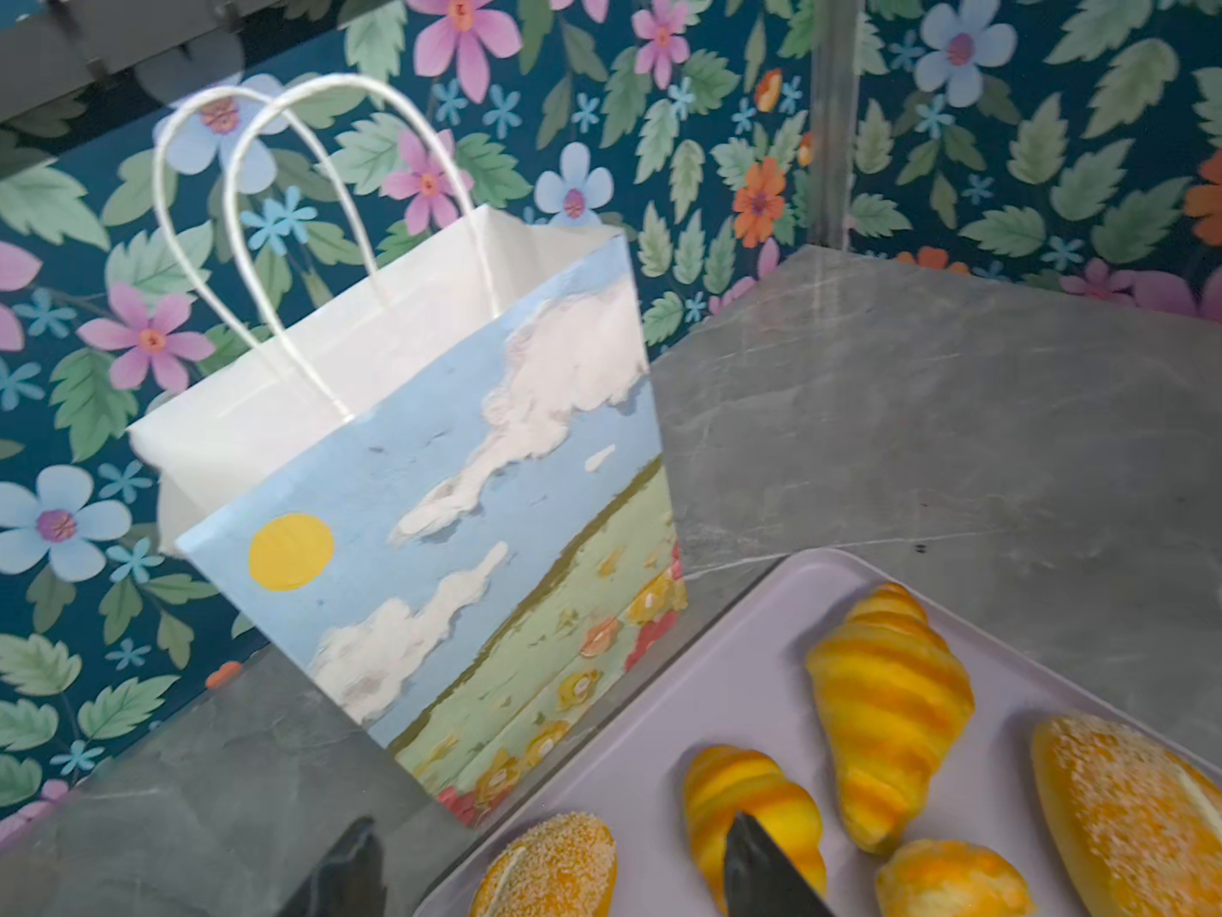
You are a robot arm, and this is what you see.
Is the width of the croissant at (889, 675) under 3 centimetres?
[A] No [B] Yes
A
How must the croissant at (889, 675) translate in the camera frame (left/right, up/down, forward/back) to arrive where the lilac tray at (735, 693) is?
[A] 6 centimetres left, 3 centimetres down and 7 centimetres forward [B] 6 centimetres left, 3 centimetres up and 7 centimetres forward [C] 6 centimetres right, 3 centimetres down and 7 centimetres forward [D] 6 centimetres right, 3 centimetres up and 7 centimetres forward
A
